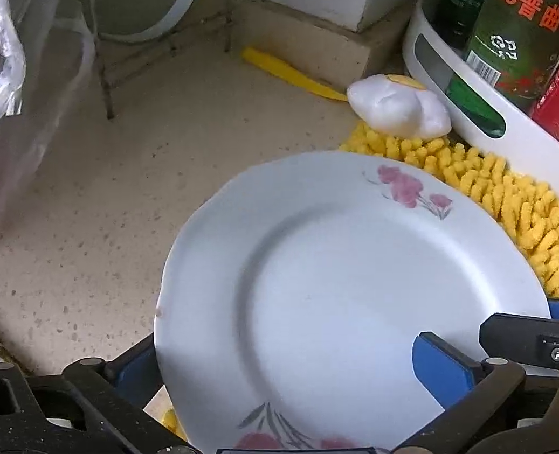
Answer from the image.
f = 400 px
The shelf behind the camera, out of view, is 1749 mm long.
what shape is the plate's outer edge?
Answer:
round
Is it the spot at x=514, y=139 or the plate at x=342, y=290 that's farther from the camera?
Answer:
spot at x=514, y=139
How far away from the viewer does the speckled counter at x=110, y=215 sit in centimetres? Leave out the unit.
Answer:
19.8
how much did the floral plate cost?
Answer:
Can't tell its price from a photo.
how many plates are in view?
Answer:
just one
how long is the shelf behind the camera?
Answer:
It's 1749 mm long.
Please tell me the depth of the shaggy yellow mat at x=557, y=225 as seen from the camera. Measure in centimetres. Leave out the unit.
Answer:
19.5
